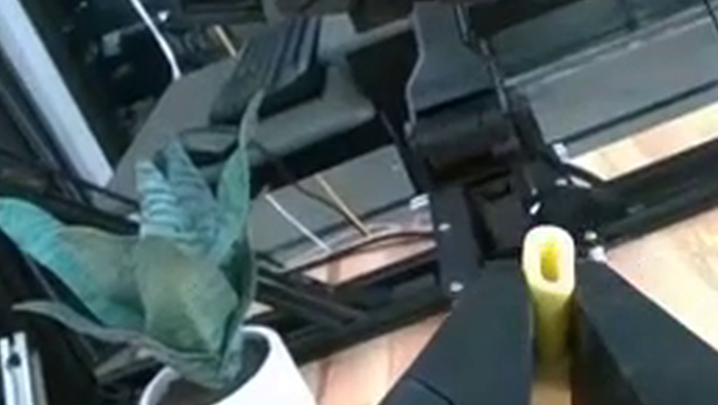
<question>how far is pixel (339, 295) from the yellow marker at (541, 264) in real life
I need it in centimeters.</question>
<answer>Approx. 59.8cm</answer>
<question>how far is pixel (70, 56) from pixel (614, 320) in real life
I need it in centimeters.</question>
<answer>Approx. 368.5cm</answer>
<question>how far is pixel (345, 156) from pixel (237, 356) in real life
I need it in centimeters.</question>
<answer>Approx. 47.5cm</answer>
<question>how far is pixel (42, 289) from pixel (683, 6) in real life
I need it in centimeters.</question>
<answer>Approx. 318.4cm</answer>
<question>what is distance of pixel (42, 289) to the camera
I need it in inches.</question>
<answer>Approx. 26.3in</answer>
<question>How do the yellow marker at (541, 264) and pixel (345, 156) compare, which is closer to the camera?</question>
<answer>The yellow marker at (541, 264)</answer>
